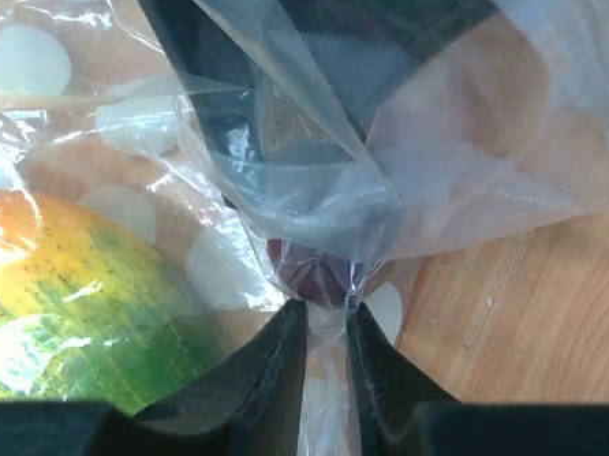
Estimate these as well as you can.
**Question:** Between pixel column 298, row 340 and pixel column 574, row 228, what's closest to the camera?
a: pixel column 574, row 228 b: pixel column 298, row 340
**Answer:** b: pixel column 298, row 340

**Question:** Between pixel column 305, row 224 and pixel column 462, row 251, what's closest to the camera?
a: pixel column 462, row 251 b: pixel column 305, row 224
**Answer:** b: pixel column 305, row 224

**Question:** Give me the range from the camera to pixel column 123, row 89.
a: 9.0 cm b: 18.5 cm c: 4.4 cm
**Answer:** b: 18.5 cm

